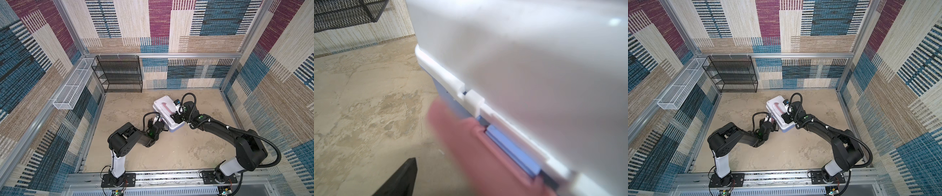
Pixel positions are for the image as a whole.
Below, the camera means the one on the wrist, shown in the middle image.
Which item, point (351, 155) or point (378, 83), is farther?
point (378, 83)

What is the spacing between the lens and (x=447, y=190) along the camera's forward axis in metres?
0.12

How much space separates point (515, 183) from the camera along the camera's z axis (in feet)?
0.28

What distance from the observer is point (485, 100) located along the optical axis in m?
0.08

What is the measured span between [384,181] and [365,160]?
4.0 centimetres

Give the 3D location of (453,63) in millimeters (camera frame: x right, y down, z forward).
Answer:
(-13, -23, 85)

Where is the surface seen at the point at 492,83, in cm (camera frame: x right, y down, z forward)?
(1.1, -0.7, 6.6)

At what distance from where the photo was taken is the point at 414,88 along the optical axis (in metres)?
0.21

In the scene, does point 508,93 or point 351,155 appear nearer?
point 508,93

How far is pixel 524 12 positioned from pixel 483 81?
3.5 centimetres

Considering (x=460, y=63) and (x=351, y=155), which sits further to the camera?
(x=351, y=155)

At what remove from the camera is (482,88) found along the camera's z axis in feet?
0.24

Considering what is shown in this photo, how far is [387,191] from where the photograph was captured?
2.38 inches

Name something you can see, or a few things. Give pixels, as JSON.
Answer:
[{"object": "blurred latch", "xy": [481, 152]}]

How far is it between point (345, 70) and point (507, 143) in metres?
0.39

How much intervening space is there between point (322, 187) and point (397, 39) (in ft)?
1.24

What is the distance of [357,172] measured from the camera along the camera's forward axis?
13.2cm

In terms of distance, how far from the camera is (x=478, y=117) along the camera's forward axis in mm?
86
